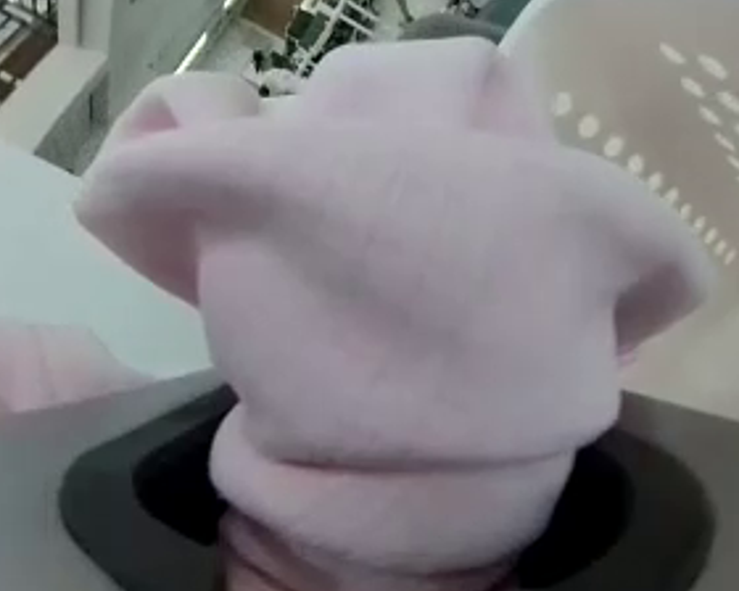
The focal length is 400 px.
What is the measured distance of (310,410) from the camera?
0.137 meters

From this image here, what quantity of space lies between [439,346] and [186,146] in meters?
0.104

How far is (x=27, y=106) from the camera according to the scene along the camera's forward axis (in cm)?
249.3

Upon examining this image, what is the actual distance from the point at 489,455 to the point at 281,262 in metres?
0.097

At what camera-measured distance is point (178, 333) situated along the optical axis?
1366mm

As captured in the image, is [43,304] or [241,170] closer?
[241,170]

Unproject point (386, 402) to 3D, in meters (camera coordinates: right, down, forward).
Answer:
(0.005, 0.035, 0.135)

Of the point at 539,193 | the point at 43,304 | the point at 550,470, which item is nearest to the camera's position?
the point at 539,193

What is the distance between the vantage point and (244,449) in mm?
148

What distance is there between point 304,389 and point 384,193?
6.9 centimetres

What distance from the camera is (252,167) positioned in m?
0.115

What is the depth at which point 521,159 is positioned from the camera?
0.368 ft

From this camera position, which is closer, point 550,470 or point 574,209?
point 574,209

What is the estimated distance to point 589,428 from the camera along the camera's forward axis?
0.459 feet

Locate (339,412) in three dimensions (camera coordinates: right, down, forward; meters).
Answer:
(-0.010, 0.039, 0.136)

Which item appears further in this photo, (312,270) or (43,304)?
(43,304)

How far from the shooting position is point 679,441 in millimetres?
146

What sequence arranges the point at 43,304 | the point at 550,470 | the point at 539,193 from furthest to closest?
the point at 43,304, the point at 550,470, the point at 539,193

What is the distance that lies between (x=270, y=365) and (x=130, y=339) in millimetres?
1365

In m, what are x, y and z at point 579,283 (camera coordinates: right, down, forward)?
(0.069, -0.001, 0.124)

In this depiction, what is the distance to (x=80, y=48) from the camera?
2739mm

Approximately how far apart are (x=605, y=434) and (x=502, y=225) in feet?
0.317

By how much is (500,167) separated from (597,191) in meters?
0.035
